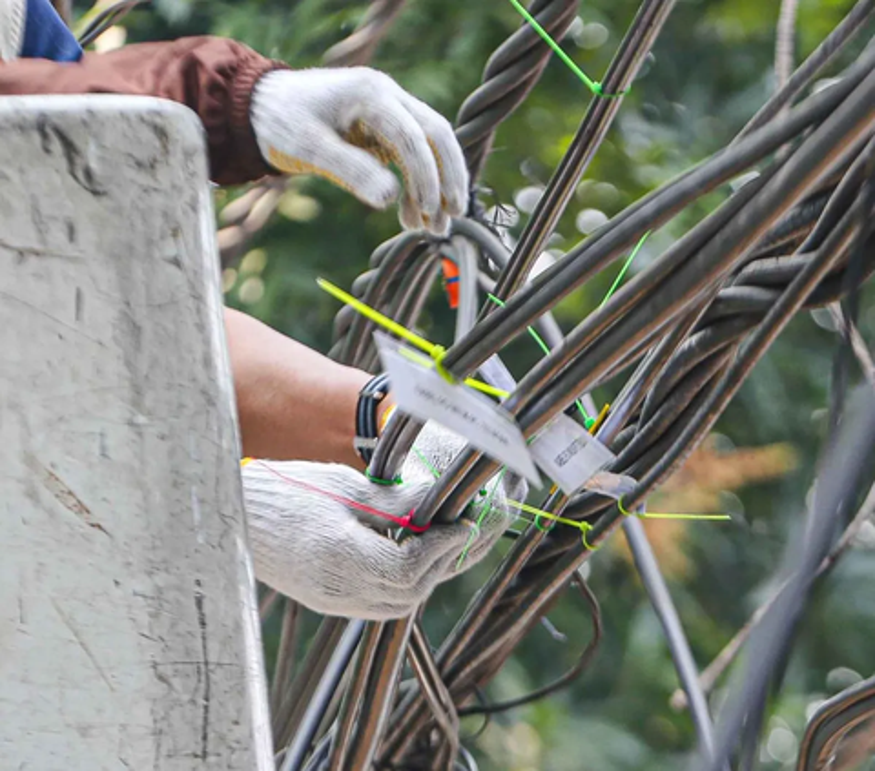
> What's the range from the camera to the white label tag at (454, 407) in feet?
approximately 4 feet
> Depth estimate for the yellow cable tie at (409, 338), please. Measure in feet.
approximately 4 feet
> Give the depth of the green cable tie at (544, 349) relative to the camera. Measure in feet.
approximately 5 feet
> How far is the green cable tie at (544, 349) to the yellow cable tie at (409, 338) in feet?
approximately 1 foot
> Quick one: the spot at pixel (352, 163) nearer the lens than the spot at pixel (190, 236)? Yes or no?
no
